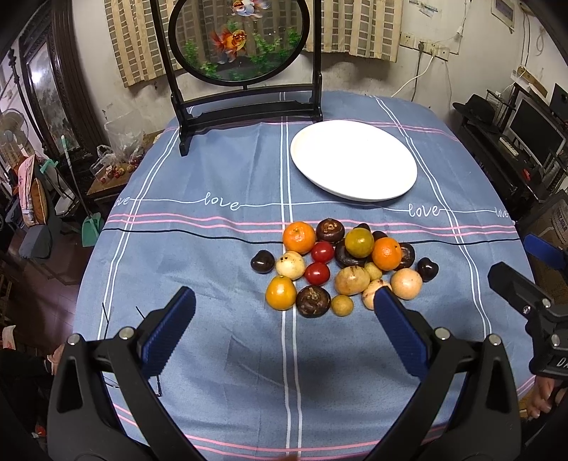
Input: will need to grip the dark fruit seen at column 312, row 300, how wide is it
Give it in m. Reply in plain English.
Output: Somewhere near 0.043m.
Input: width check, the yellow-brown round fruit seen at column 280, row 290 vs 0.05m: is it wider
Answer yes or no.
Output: No
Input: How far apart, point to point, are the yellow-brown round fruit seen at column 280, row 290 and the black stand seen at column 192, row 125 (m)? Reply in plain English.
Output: Roughly 0.476m.
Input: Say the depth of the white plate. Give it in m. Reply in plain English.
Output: About 0.416m.
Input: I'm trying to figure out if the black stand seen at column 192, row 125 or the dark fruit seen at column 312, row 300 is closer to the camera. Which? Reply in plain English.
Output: Closer: the dark fruit
